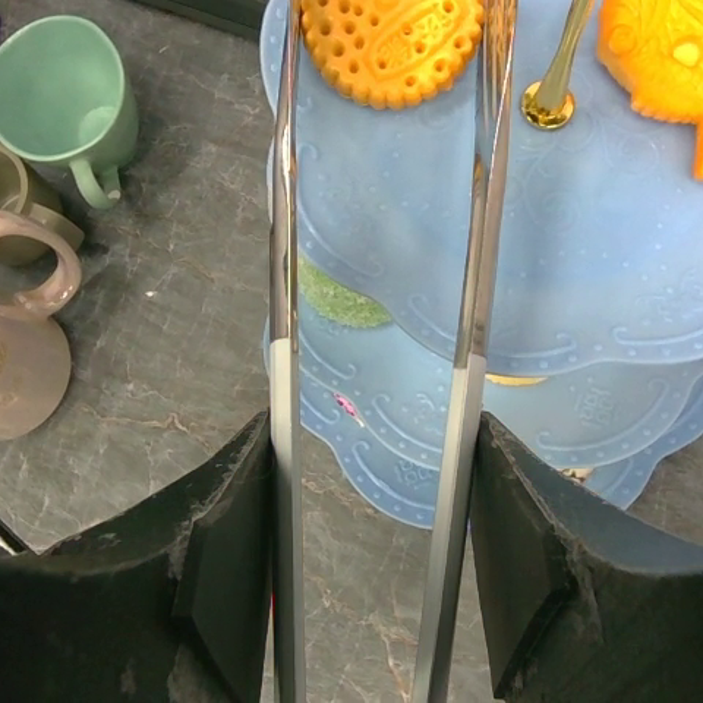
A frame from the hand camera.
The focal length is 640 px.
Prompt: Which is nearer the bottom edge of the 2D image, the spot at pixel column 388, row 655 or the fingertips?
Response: the spot at pixel column 388, row 655

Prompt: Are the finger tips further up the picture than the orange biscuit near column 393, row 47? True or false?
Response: false

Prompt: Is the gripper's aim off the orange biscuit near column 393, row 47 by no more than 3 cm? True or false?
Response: false

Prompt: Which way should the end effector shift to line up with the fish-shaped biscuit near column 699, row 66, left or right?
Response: right

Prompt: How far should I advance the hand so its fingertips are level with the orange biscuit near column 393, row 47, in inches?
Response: roughly 3.4 in

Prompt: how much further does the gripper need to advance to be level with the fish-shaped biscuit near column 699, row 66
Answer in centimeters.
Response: roughly 7.5 cm

